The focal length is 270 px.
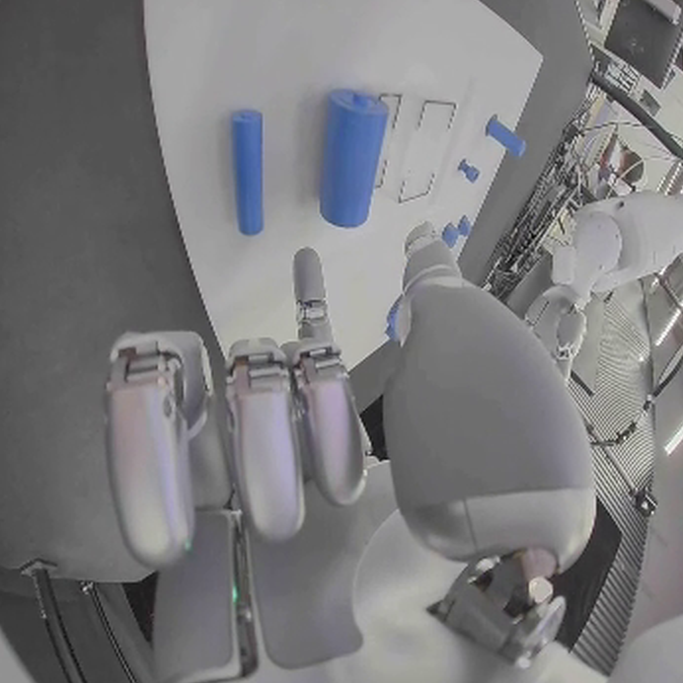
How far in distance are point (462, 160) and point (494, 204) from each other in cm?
23.2

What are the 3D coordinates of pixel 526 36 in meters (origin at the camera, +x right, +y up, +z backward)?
(0.179, 0.249, -0.152)

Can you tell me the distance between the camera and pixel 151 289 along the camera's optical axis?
0.446ft

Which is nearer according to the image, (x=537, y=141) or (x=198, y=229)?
(x=198, y=229)

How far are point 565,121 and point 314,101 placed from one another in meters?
0.659

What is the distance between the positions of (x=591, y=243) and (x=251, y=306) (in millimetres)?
441

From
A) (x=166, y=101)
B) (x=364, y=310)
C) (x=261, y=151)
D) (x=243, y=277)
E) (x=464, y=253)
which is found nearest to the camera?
(x=166, y=101)

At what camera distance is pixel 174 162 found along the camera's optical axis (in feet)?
0.320

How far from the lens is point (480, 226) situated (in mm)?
417

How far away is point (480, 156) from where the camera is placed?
242 millimetres

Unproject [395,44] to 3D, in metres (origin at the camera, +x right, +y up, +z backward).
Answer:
(0.027, 0.138, -0.113)

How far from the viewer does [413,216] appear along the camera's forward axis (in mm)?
244

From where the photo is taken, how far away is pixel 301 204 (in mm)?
159

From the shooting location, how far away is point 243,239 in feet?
0.490

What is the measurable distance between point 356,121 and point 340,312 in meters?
0.181

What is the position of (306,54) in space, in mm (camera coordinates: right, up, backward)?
(-21, 108, -97)

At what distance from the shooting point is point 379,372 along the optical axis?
57.8 cm

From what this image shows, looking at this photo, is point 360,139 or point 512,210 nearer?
point 360,139

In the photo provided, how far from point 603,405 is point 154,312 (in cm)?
218.4

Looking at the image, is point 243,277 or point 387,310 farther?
point 387,310

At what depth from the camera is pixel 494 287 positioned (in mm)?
803

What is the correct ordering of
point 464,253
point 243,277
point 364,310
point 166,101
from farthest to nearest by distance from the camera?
1. point 464,253
2. point 364,310
3. point 243,277
4. point 166,101

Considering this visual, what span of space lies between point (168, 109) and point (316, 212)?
0.346 feet
